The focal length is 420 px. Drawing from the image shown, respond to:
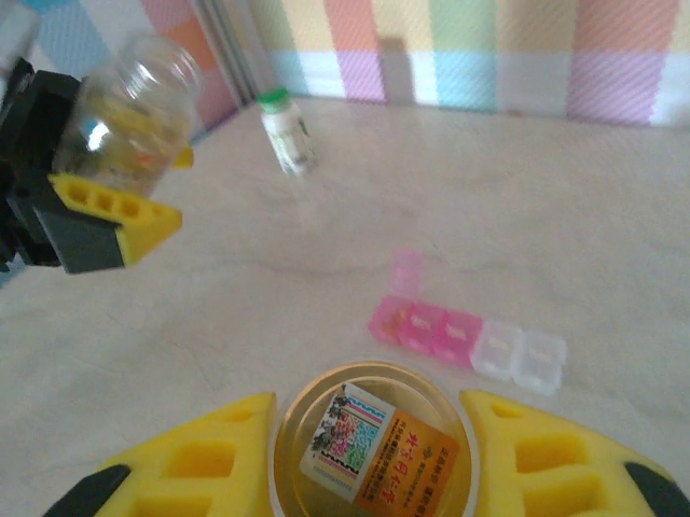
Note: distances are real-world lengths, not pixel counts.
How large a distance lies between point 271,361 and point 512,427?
1.050 ft

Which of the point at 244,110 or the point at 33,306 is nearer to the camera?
the point at 33,306

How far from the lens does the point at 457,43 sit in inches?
21.31

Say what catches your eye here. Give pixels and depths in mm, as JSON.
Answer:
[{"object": "box", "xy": [465, 339], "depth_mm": 316}, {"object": "small amber bottle", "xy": [373, 441], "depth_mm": 74}]

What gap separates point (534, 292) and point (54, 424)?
0.445 metres

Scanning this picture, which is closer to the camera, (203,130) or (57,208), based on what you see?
(57,208)

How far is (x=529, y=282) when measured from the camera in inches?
14.23

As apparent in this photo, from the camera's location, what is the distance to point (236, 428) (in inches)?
2.95

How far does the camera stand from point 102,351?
1.438 feet

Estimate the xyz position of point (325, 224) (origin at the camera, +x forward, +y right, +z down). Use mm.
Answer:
(492, -17, -41)

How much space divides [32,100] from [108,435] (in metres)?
0.280

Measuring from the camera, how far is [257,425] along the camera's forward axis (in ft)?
0.250

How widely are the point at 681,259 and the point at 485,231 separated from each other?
157mm

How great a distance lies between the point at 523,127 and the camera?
1.721 feet

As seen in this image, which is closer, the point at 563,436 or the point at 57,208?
the point at 563,436

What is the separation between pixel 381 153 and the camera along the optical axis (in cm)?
56.9

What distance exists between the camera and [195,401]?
365 millimetres

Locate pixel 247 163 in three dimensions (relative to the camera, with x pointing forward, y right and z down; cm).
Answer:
(64.7, -14.1, -14.8)
